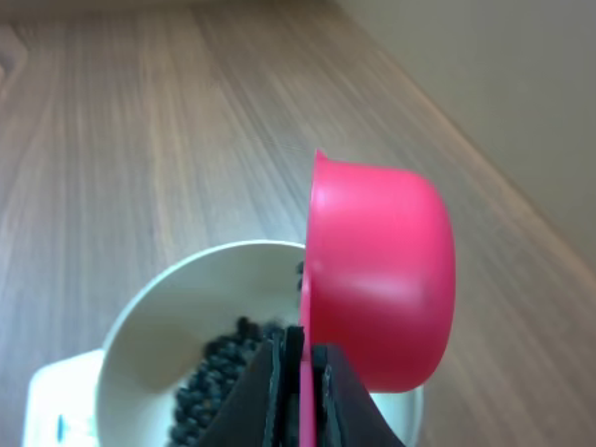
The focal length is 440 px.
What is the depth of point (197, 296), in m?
0.285
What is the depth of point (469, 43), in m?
0.500
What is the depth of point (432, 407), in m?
0.313
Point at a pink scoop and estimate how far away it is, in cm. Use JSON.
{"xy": [378, 265], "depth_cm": 12.8}
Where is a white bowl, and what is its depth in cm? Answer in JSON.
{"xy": [233, 281], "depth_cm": 29.5}
